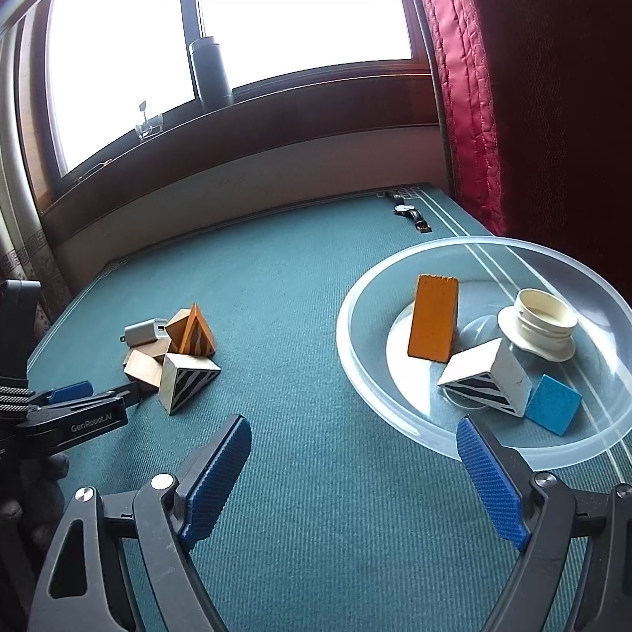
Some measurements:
(1) Would tapping the orange wedge from the right move it closer to the middle of the image?
Solution: yes
(2) The striped white prism should sit in the middle of the final image. Adding canvas is not allowed, only trimming: which side, left or right?
Solution: left
(3) Poking the orange wedge so it drifts away from the blue tile seen at x=553, y=404: right or left side, as the camera sees it?
Solution: right
(4) If this photo were cut into a left photo and a right photo, which one, left or right, would the striped white prism mostly be missing from?
Solution: left
